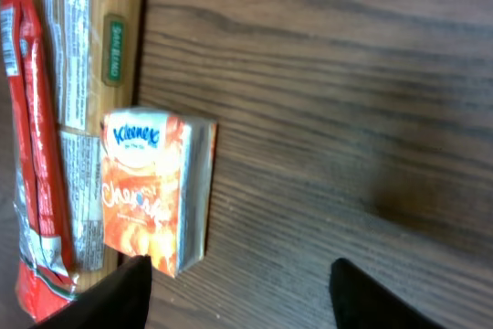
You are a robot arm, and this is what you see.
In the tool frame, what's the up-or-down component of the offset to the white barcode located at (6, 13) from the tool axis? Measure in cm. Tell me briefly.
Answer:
Looks like 7.8 centimeters up.
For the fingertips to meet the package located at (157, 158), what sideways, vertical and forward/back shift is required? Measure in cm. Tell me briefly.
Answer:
3.8 centimeters to the left, 1.9 centimeters up and 4.8 centimeters forward in the hand's frame.
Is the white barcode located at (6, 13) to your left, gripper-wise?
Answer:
yes
